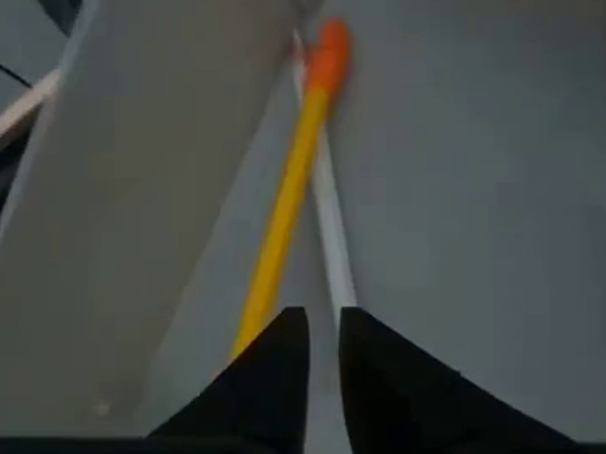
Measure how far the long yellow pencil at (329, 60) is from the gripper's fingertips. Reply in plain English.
I'd put it at 9.5 cm.

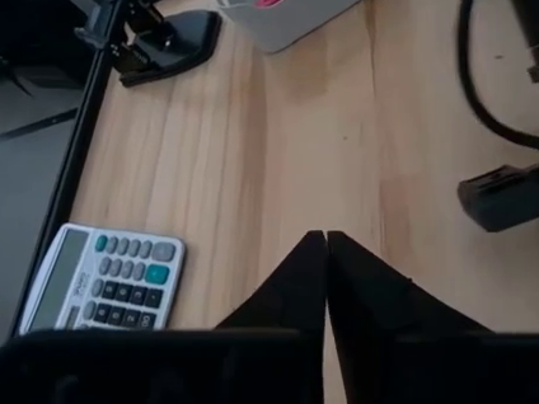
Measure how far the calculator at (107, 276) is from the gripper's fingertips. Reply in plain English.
I'd put it at 36.1 cm.

